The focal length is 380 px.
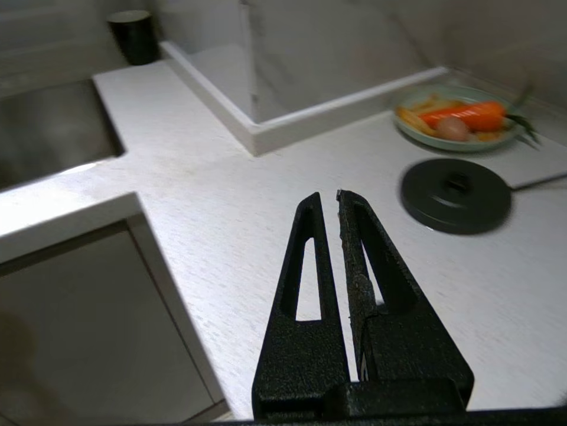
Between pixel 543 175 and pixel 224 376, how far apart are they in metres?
0.48

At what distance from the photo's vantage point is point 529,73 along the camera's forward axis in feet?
1.91

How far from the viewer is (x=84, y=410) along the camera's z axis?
78.1 centimetres

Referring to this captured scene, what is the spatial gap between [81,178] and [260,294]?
1.148 feet

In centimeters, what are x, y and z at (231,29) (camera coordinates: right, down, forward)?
(-6.9, -24.7, 51.7)

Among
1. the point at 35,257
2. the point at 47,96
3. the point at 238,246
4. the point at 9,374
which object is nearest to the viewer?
the point at 238,246

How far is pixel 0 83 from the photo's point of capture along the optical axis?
33.58 inches

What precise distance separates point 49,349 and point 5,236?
0.26 metres

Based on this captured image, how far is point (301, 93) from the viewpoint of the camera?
0.58 m

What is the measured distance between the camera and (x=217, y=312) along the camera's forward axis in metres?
0.38

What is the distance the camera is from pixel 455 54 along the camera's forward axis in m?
0.68

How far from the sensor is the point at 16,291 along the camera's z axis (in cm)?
56.1

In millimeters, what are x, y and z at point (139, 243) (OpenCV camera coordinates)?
(-228, 49, 617)

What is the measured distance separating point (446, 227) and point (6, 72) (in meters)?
0.98

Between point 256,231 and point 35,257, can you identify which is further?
point 35,257

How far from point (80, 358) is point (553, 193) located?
0.80 meters

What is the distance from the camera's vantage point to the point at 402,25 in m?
0.60

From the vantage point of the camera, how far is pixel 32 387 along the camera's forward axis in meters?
0.68

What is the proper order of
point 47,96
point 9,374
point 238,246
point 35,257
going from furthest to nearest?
point 47,96 > point 9,374 > point 35,257 > point 238,246

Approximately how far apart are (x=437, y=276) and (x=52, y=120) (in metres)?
0.89

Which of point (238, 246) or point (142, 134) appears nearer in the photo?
point (238, 246)

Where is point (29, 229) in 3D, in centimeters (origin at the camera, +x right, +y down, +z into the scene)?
(-32.3, 2.2, 50.4)

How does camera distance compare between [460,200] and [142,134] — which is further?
[142,134]
